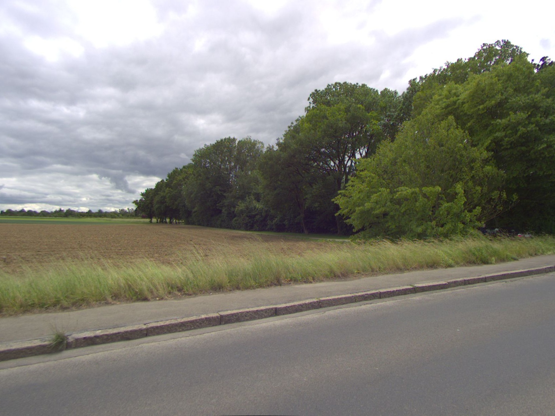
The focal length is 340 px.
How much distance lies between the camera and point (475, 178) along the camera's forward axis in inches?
918

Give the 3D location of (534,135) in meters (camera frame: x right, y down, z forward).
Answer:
(15.59, -4.24, 21.66)

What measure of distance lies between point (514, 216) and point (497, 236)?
574 inches

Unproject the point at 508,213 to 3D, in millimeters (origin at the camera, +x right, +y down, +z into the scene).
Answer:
(17508, 428, 26909)

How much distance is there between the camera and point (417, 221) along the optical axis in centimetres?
1862

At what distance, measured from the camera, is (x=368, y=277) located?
8.57 meters

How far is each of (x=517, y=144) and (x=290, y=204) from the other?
40630mm

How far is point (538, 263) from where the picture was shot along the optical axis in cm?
1129

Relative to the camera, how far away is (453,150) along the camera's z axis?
80.8 feet

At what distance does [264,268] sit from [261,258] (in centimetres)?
42

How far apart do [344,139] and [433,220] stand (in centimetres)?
2665

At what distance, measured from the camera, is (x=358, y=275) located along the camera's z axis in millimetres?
8881

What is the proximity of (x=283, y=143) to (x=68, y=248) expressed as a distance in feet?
107

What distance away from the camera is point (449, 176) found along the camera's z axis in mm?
24437

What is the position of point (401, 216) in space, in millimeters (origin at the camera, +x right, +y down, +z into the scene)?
(6904, 442, 19427)

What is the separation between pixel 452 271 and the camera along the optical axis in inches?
380

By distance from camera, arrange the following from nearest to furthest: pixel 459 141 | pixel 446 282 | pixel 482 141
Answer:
pixel 446 282 < pixel 482 141 < pixel 459 141

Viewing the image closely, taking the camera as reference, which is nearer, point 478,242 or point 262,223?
point 478,242

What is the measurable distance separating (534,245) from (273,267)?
1415 centimetres

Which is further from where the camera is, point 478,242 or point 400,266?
point 478,242

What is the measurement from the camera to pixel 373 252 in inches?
417

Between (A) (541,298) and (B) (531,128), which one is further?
(B) (531,128)

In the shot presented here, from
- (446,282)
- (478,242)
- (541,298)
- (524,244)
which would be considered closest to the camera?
(541,298)
